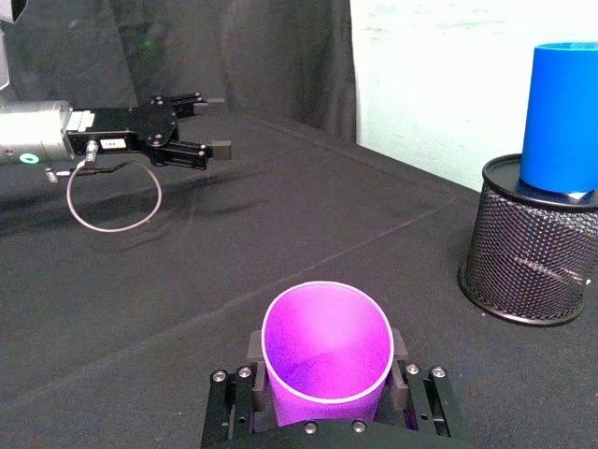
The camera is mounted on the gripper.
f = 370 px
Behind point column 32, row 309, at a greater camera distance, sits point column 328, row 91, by sixty-one centimetres.
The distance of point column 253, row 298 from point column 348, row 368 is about fourteen centimetres.
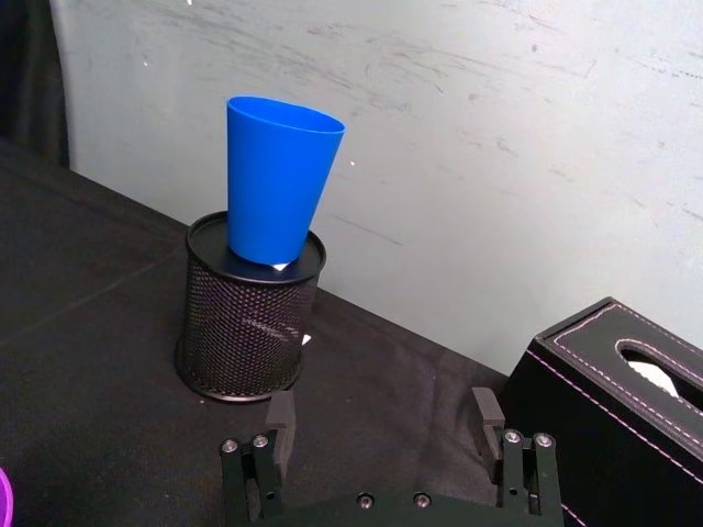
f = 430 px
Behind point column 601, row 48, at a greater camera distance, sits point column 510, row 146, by seven centimetres.
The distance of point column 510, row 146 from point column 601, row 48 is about thirteen centimetres.
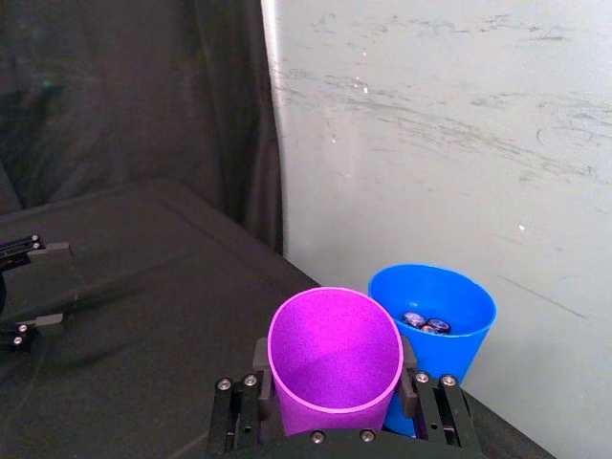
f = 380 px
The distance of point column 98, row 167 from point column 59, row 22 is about twenty-five centimetres.
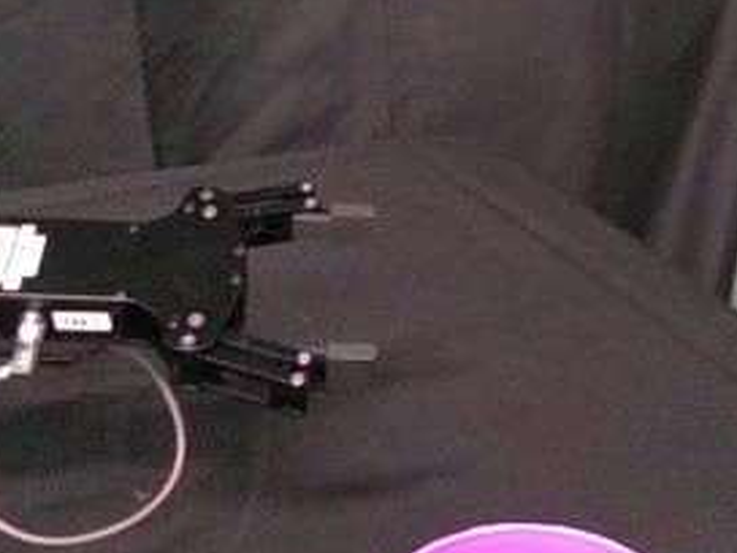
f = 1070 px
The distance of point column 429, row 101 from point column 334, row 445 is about forty-five centimetres.
